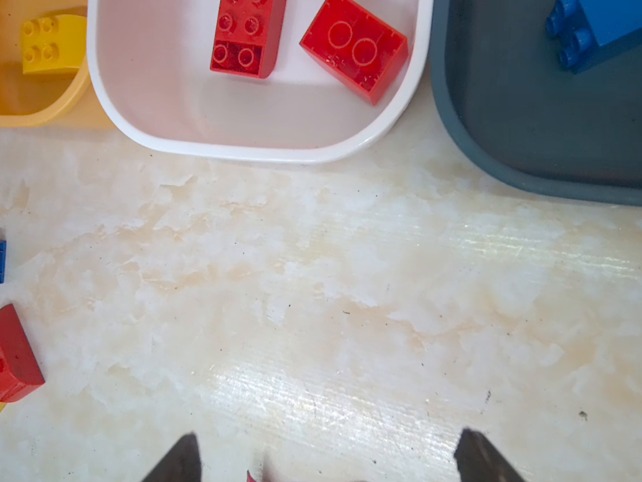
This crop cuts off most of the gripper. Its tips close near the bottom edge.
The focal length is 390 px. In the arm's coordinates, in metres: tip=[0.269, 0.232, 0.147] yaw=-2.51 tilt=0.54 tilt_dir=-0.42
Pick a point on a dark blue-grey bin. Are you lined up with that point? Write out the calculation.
Dark blue-grey bin: pixel (550, 154)
Going straight down, the gripper lands at: (391, 327)
Gap right in the picture ≈ 0.081 m
Gap up in the picture ≈ 0.087 m
Picture right, in the arm's axes = (cos(yaw), sin(yaw)) = (cos(-2.51), sin(-2.51)) = (-0.807, -0.590)
Picture up, in the arm's axes = (-sin(yaw), cos(yaw)) = (0.590, -0.807)
Move = gap right * picture right + gap up * picture up = 0.081 * (-0.807, -0.590) + 0.087 * (0.590, -0.807) = (-0.014, -0.118) m
Goal = tip + move = (0.269, 0.232) + (-0.014, -0.118) = (0.255, 0.114) m
Length of the move = sqrt((-0.014)^2 + (-0.118)^2) = 0.119 m
Lined up (within 0.02 m)? 0.119 >= 0.02, so no
